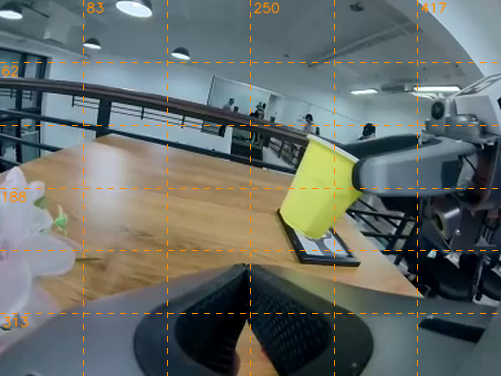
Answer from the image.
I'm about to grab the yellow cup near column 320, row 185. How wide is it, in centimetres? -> 5.4 centimetres
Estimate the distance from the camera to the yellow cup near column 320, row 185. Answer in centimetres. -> 14.7 centimetres
